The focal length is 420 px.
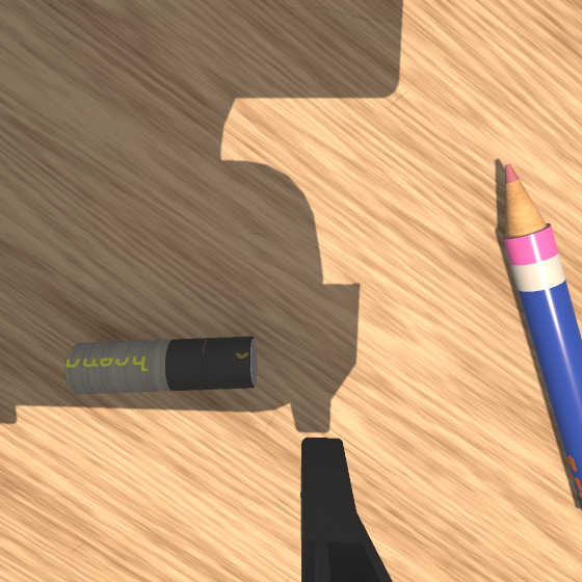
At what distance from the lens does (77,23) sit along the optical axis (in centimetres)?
10.9

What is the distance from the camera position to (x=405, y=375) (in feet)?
0.409

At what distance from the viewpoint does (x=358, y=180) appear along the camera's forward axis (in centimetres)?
11.5

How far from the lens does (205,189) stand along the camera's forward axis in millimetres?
116

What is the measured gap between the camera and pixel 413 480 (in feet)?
0.430

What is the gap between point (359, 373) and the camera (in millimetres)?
125

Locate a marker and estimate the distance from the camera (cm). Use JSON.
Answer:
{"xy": [547, 315], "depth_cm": 10.9}

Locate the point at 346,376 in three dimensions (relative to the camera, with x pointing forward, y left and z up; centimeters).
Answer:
(12.5, -1.6, -2.5)

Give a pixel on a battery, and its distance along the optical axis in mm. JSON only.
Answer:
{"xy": [162, 365], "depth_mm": 111}

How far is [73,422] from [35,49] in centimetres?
10.6

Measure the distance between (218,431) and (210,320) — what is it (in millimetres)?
35

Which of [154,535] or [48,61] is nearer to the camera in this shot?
[48,61]

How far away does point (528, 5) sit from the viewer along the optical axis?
10.6 centimetres

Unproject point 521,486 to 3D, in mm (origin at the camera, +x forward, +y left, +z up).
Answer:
(130, -71, -61)

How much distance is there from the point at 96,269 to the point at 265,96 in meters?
0.068

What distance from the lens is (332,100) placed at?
0.111 metres

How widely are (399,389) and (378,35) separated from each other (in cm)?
9.7

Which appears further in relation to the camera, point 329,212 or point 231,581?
point 231,581
